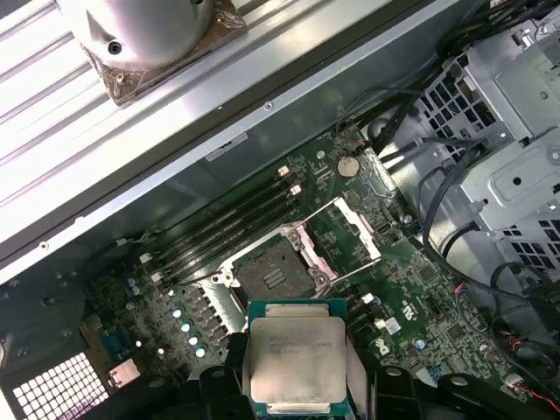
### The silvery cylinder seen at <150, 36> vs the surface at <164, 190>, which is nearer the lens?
the surface at <164, 190>

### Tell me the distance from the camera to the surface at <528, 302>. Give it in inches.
~11 inches

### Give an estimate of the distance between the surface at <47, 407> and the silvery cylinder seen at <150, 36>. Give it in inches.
~12 inches

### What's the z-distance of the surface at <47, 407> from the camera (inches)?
~9 inches

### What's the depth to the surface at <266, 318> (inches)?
~6 inches

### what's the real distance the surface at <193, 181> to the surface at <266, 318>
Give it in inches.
~5 inches

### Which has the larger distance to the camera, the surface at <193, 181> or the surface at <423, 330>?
the surface at <423, 330>

